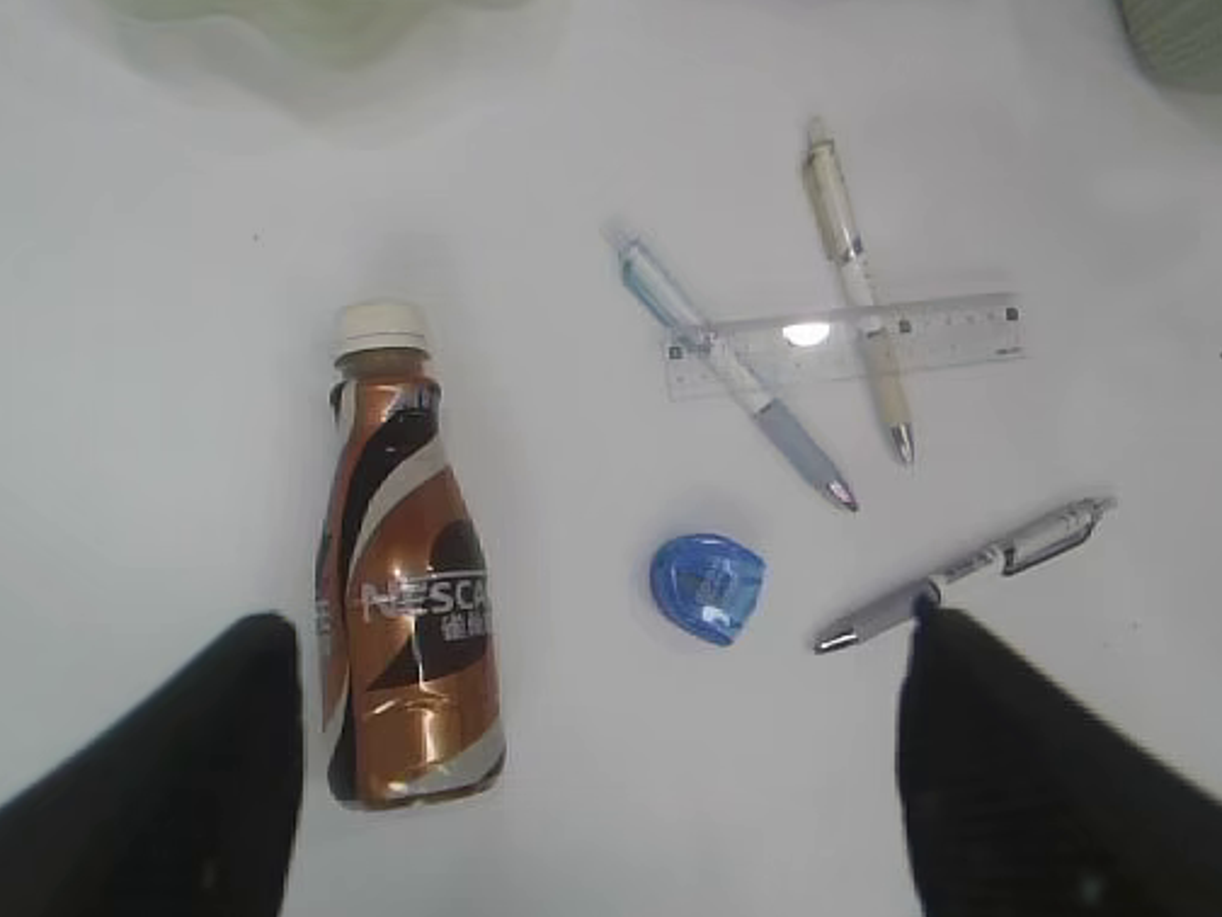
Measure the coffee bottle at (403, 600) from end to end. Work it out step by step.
Physical span ~ 16.1 cm
Edges: (378, 303), (420, 801)
Span in the image = sqrt((420 - 378)**2 + (801 - 303)**2) = 500 px
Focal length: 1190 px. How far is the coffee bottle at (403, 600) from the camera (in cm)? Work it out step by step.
Distance from the camera = focal length * physical span / span in the image = 1190 * 16.1 / 500 = 38.3 cm
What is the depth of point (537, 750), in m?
0.43
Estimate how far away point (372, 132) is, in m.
0.46
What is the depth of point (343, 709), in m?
0.38
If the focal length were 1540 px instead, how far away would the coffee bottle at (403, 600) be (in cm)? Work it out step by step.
Distance from the camera = focal length * physical span / span in the image = 1540 * 16.1 / 500 = 49.6 cm
